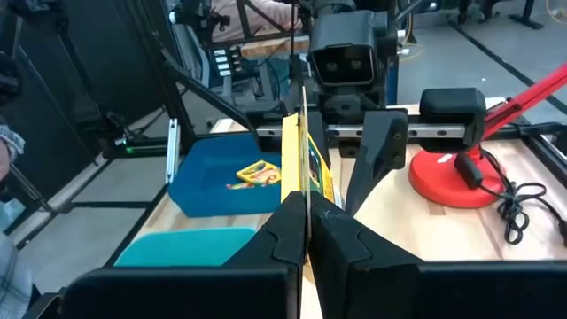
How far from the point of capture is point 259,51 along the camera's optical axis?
162.5 cm

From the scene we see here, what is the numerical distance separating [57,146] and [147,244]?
2419 millimetres

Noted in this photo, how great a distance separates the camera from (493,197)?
1.452 ft

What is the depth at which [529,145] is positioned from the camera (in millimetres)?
544

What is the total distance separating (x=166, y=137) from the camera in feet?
2.63

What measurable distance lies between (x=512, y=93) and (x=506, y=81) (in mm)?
282

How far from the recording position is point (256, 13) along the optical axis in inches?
66.83

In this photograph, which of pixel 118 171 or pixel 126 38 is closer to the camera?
pixel 118 171

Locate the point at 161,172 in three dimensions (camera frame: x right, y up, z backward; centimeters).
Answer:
(-96.8, -12.2, -233.3)

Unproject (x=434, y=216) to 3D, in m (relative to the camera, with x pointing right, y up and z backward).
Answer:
(0.242, -0.094, -0.453)

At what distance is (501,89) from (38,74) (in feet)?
12.30

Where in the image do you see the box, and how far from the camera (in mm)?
(305, 173), 108 mm

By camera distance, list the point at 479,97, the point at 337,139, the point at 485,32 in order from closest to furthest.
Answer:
the point at 479,97
the point at 337,139
the point at 485,32

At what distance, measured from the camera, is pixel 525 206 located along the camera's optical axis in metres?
0.44

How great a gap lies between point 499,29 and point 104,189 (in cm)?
498.2

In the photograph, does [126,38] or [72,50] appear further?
[126,38]

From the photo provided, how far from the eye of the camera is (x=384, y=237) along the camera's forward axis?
17.32 inches

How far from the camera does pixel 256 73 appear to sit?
1.79m
